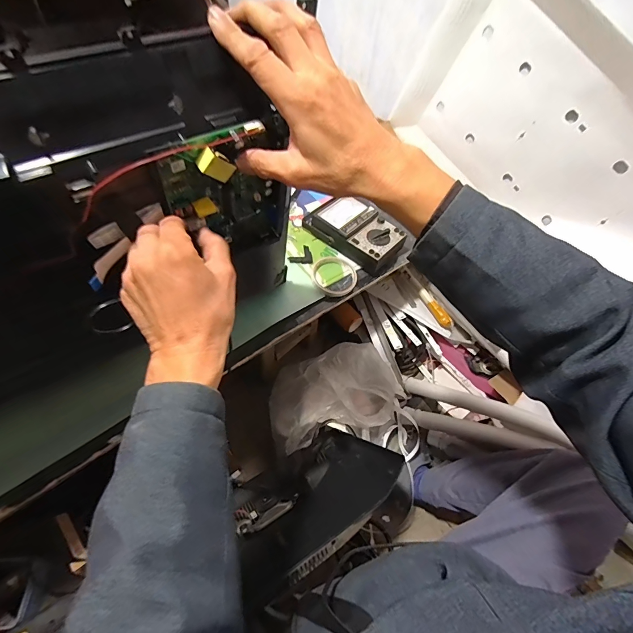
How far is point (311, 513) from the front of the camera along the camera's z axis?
2.010 ft

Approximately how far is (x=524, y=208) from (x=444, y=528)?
66.1 centimetres

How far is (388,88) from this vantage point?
812mm

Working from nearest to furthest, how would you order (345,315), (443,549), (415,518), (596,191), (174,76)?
(174,76), (443,549), (596,191), (415,518), (345,315)

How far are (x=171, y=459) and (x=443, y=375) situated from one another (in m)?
0.770

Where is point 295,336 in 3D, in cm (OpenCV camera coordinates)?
(-4.7, 4.5, 81.1)

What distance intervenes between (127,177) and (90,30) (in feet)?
4.179

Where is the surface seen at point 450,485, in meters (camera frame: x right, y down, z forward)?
(0.240, 0.302, 0.642)

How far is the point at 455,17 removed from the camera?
25.23 inches

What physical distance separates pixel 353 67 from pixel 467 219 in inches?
30.66

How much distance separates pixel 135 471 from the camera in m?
0.248

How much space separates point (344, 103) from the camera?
273mm

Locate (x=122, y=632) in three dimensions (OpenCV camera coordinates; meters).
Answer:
(-0.112, 0.183, 0.207)

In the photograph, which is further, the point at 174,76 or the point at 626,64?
the point at 626,64

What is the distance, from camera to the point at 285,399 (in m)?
0.759

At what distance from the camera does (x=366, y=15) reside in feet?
2.525

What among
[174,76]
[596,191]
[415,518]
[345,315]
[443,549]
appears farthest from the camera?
[345,315]

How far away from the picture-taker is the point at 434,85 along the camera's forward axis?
0.731m

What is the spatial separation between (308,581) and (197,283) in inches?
24.32

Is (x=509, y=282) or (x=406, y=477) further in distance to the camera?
(x=406, y=477)

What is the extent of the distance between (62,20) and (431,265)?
1473mm

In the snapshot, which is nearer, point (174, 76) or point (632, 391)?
point (632, 391)

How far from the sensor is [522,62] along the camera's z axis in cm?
60.1
